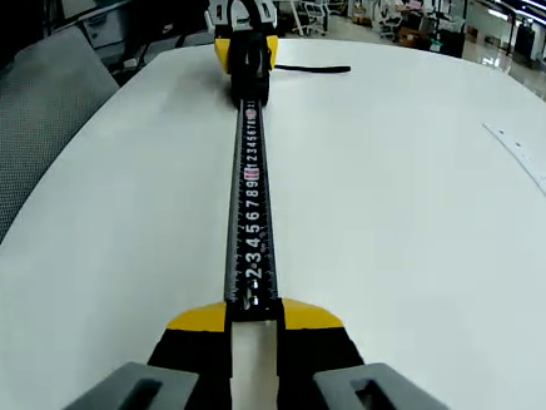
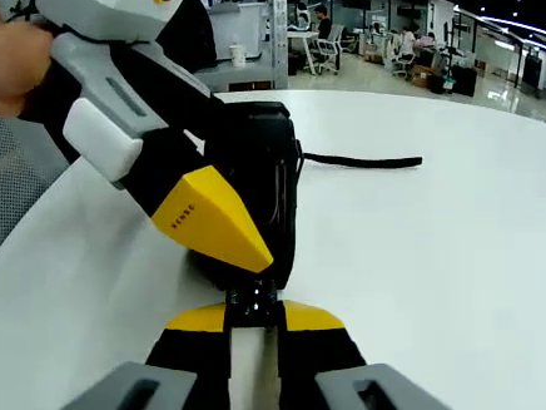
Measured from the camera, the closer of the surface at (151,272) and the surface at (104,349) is the surface at (104,349).
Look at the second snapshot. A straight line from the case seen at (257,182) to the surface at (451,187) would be 0.213 metres long.
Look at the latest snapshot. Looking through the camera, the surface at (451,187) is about 0.220 metres away.
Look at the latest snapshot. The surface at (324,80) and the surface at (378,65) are 2.127 metres apart.
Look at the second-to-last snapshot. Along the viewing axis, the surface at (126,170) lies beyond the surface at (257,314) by 0.099 metres.
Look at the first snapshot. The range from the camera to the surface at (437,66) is 0.486 metres.
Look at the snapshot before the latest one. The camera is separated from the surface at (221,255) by 0.164 metres.
